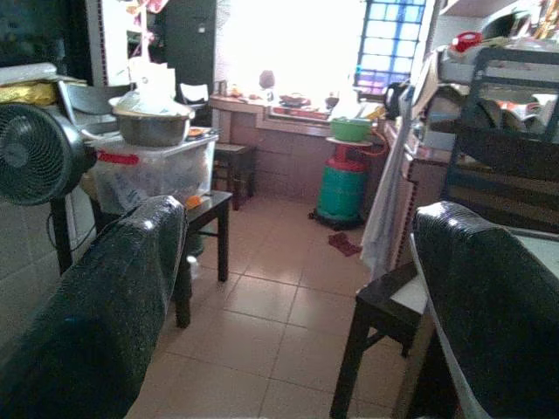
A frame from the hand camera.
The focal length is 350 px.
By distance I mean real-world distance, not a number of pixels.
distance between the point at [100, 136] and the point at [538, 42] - 146.3cm
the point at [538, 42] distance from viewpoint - 110.4cm
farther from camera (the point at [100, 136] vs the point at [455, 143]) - the point at [100, 136]
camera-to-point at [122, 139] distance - 119.3cm
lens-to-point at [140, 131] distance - 111.3cm
